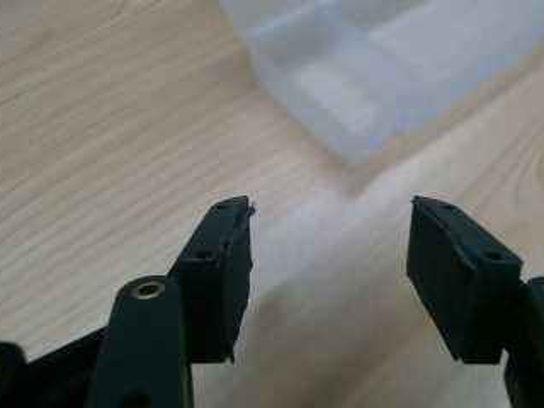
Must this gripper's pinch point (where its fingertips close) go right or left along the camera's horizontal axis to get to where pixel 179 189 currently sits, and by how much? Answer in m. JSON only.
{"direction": "left", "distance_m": 0.053}

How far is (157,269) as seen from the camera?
0.426 feet

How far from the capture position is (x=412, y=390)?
0.10 m

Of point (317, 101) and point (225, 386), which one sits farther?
point (317, 101)

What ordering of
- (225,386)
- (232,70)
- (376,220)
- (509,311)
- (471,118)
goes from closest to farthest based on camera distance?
1. (509,311)
2. (225,386)
3. (376,220)
4. (471,118)
5. (232,70)

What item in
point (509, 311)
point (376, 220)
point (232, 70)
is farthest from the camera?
point (232, 70)

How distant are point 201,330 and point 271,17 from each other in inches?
5.58

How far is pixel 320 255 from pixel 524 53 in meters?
0.14

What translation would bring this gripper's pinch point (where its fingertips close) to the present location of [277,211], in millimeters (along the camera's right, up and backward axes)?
(-15, 4, -25)

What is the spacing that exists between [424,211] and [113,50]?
0.596 feet

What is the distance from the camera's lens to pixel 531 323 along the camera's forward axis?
0.06 m

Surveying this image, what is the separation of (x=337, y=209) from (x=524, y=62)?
122 mm

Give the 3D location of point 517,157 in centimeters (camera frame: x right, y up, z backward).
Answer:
(9.6, 1.8, -13.8)

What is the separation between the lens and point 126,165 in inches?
6.07

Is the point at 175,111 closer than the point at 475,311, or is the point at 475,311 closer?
the point at 475,311

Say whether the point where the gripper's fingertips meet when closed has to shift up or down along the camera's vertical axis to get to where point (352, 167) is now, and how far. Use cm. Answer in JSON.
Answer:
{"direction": "up", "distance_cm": 2.1}

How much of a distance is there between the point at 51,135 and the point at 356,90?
136 millimetres

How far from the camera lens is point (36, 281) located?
13.2 centimetres

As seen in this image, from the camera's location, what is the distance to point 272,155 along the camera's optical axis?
0.15 m

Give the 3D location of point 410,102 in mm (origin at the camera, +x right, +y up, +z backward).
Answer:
(61, 45, -158)

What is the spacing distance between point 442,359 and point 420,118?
0.10 meters

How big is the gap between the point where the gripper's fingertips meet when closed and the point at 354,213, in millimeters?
25

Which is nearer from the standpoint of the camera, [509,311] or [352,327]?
[509,311]

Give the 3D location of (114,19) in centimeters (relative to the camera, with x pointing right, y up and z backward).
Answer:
(-8.8, 10.4, -21.1)

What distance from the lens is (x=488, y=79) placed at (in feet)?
0.53

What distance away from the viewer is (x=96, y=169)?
15.5 cm

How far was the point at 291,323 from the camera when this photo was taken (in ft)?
0.38
